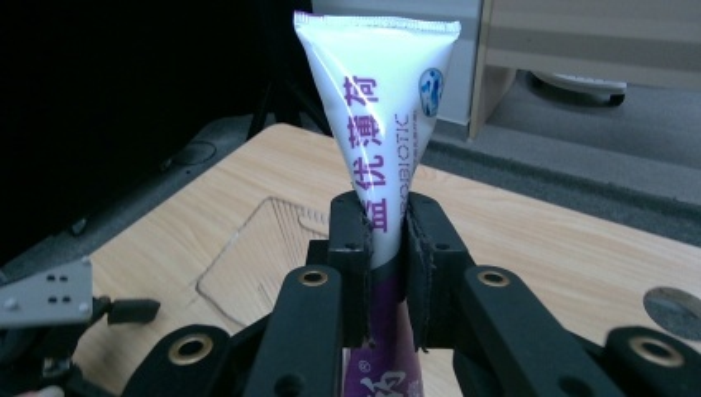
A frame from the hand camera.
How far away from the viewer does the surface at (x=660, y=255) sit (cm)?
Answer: about 33.7 cm
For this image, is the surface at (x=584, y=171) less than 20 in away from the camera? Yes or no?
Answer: no
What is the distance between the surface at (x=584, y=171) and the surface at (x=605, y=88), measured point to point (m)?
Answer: about 0.504 m
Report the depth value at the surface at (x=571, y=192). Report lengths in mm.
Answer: about 1221 mm
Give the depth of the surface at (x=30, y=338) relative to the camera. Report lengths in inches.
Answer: about 8.7 in
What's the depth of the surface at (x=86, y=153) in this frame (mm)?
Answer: about 1306 mm
